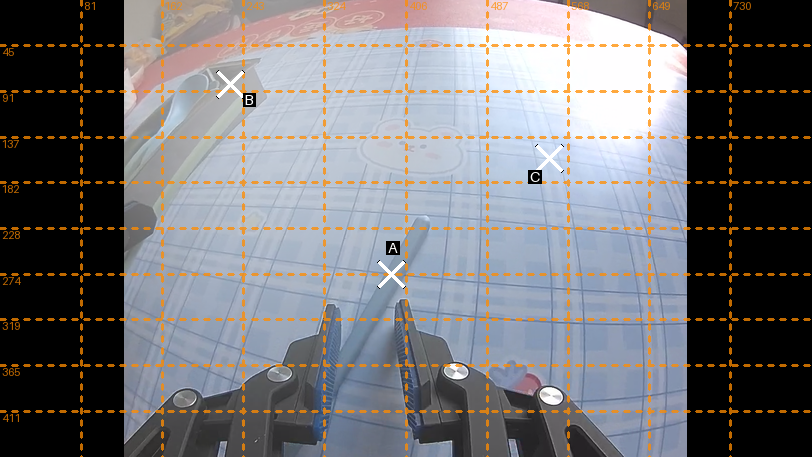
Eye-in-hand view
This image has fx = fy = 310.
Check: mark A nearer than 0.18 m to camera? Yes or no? yes
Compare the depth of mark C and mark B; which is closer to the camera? mark C
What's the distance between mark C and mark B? 0.244 m
